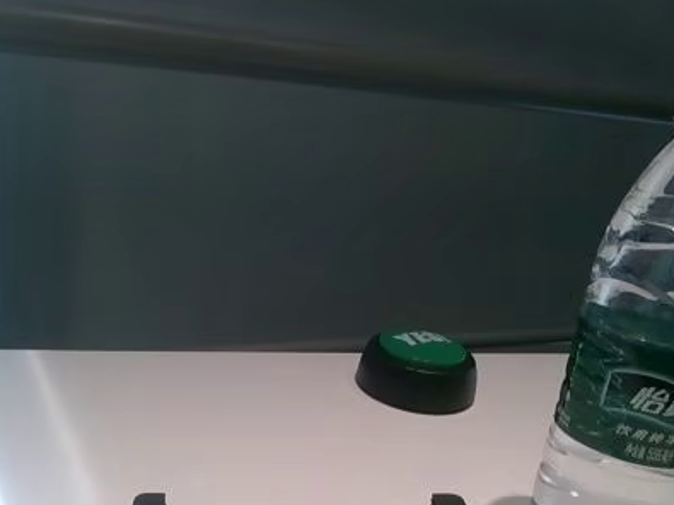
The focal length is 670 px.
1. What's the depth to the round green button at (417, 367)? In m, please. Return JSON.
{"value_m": 0.462}
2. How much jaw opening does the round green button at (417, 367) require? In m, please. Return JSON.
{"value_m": 0.083}
